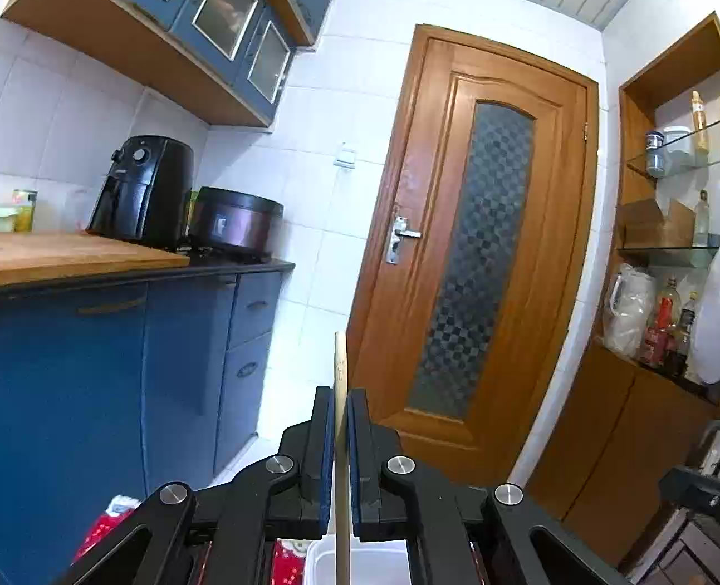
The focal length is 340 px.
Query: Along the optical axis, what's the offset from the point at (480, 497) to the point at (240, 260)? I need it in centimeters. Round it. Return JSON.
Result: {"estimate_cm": 93}
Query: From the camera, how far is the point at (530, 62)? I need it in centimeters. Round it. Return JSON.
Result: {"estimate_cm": 113}
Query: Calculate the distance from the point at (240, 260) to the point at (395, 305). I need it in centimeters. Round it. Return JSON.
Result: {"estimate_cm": 60}
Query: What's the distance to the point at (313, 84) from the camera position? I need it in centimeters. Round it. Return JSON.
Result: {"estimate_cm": 125}
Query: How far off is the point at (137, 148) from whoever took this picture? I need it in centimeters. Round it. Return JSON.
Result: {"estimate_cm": 67}
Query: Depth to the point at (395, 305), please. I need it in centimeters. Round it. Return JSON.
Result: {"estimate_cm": 130}
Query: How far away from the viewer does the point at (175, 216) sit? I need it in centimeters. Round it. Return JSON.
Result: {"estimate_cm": 80}
